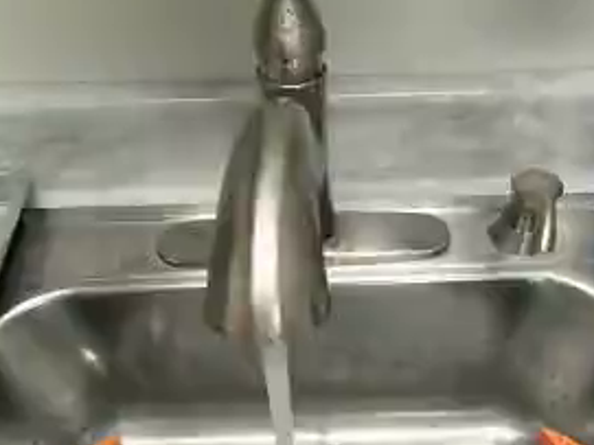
Camera-to-surface at <77, 299> range (mm)? Just the number.
Answer:
455
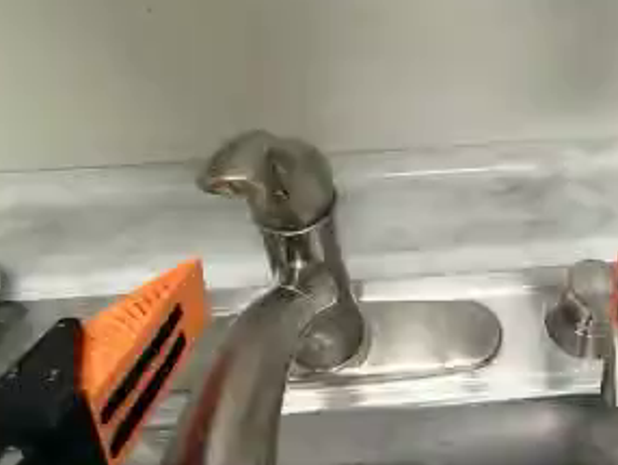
Camera-to-surface at <37, 178> range (mm)? Just the number.
Answer:
431
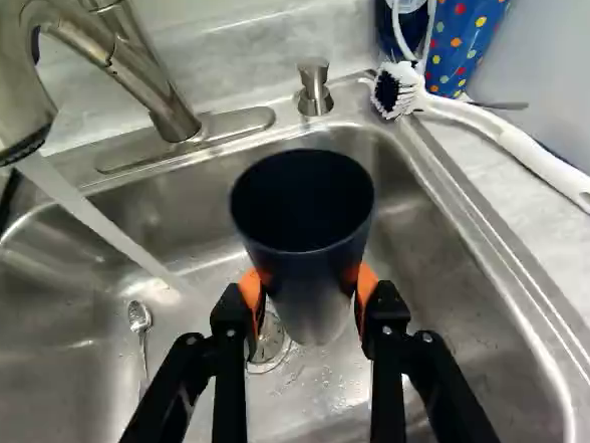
Camera-to-shiny tap at pixel <153, 90> range (mm)? Just the number.
Answer:
268
